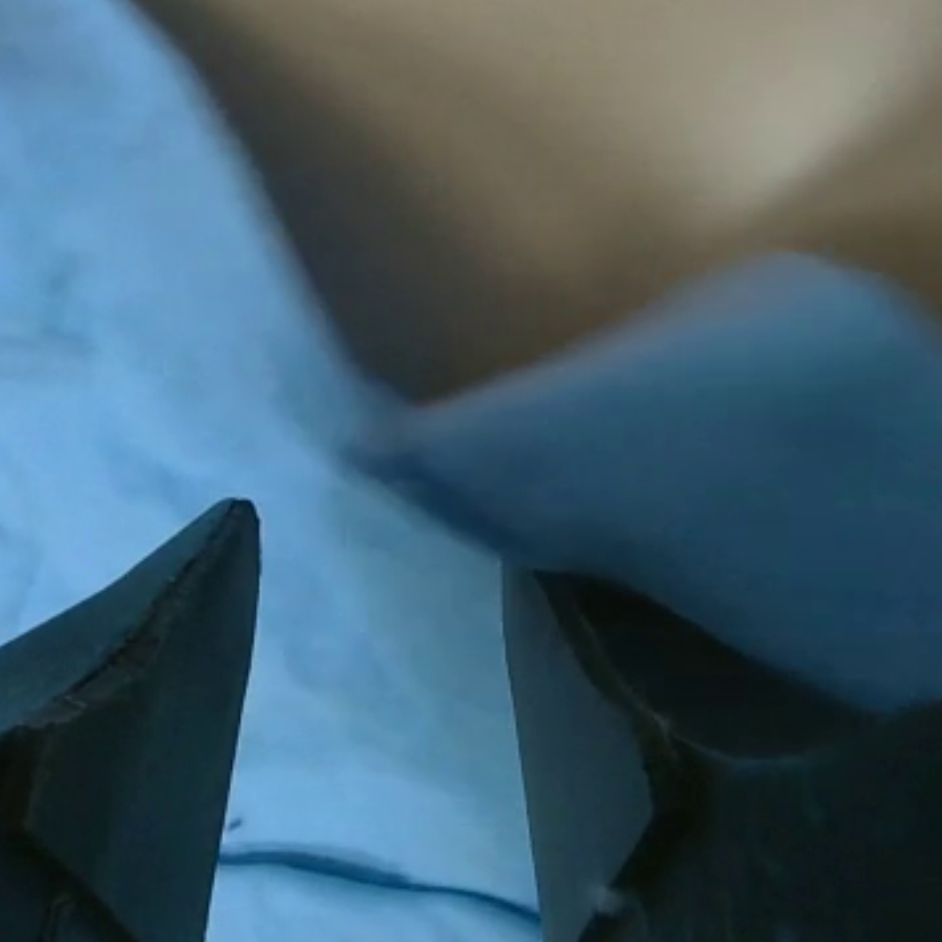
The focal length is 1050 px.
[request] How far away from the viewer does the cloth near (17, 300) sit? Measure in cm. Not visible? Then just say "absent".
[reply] 20.6
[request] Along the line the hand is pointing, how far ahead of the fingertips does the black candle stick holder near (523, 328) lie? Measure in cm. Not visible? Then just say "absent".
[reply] absent
